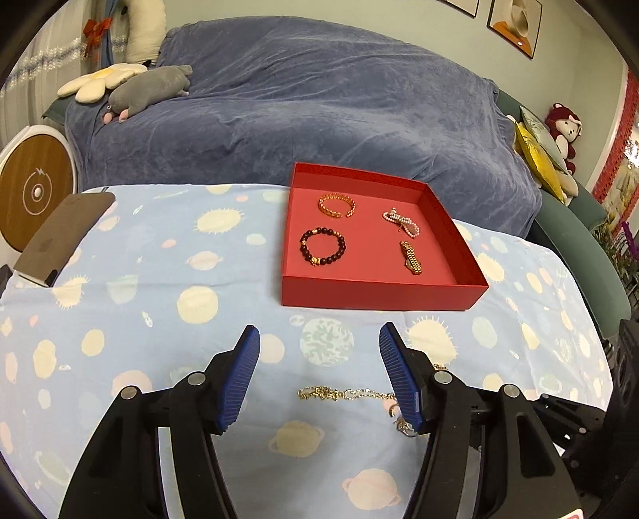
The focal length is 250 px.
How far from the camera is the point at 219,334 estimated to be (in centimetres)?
21.7

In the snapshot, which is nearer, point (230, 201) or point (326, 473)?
point (326, 473)

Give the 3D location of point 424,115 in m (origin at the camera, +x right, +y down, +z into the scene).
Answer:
(0.498, -0.741, 0.953)

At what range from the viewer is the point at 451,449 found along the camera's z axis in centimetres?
4.4

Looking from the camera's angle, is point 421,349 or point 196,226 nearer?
point 421,349

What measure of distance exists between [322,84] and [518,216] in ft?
3.569

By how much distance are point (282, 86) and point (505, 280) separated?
3.623 ft

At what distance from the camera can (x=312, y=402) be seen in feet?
0.624

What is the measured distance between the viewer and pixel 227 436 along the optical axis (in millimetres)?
155

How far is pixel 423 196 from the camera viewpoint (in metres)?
0.412

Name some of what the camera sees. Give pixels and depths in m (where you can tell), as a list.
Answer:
- worktop (139,299): 0.217 m
- gold watch-style band (412,257)
- blue throw (319,119): 0.728 m
- gold bangle (336,205)
- dark bead bracelet (322,251)

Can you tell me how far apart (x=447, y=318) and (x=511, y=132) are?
1.520 metres

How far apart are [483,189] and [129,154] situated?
1388 mm

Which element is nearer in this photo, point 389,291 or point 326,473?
point 326,473

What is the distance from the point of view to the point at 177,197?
1.109 ft

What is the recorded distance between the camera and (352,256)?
31.8 centimetres

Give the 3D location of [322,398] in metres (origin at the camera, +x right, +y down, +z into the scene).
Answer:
(0.001, 0.112, 0.194)

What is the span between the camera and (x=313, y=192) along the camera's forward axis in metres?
0.404
